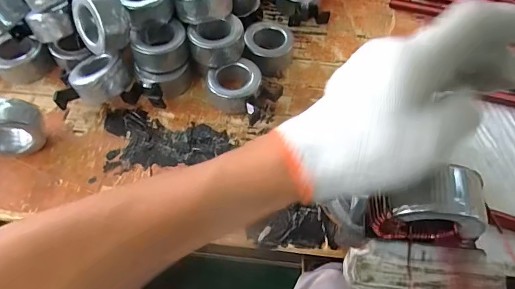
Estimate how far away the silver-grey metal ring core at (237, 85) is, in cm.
48.9
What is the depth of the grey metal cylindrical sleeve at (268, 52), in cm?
52.3
